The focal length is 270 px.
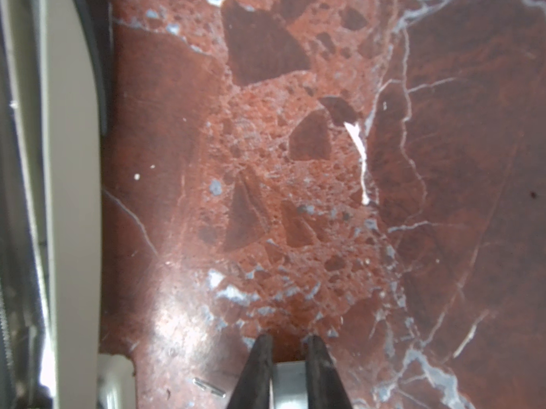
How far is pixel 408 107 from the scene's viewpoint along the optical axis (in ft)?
0.290

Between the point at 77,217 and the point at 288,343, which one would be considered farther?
the point at 288,343

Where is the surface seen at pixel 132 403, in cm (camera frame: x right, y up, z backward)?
(-5.0, -6.7, -10.2)

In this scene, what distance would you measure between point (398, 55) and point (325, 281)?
0.252 feet

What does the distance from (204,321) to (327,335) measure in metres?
0.045

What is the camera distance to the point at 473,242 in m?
0.093

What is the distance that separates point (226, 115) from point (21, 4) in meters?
0.053

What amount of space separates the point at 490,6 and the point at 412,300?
0.319 feet

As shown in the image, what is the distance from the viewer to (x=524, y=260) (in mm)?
93

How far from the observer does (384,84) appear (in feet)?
0.288

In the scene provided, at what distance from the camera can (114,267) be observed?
0.098 meters

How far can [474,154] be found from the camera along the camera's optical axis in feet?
0.292

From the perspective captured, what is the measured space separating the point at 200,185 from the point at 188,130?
0.71 inches

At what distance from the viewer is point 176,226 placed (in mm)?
96

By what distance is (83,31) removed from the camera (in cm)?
7.6

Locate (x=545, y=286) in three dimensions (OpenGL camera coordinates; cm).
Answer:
(9.9, -2.8, -9.3)

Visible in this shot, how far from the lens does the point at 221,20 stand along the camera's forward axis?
0.088 m

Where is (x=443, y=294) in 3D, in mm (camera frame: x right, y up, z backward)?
(61, -30, -95)

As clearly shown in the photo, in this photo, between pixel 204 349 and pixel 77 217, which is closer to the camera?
pixel 77 217

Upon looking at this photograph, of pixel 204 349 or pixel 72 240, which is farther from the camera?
pixel 204 349

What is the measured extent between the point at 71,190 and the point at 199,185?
0.035 meters
